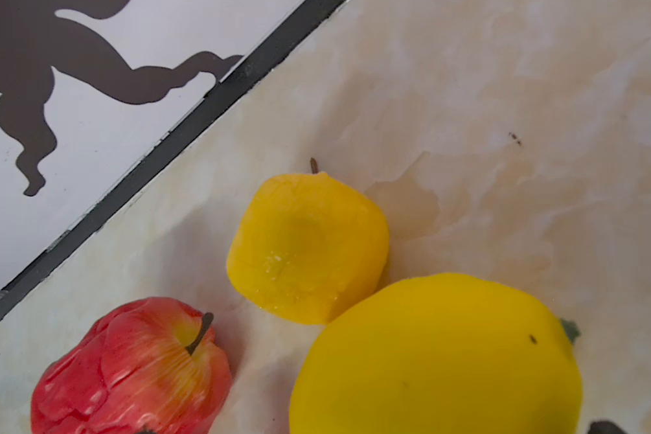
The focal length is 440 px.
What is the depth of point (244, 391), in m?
0.20
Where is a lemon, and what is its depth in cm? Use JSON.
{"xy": [433, 423], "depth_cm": 9.8}
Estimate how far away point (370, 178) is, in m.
0.18
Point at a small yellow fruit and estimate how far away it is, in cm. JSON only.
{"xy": [305, 248], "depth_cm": 13.8}
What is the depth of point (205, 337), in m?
0.20
